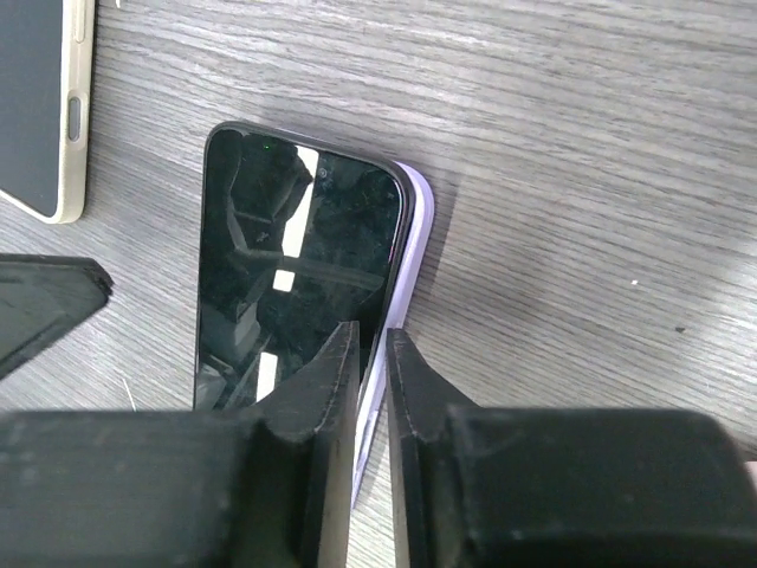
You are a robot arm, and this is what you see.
How much further along its pointing direction must the tool tip go to reach the level of the phone located at 49,34? 0.118 m.
Side offset from my fingertips to the phone located at 49,34? Approximately 0.135 m to the left.
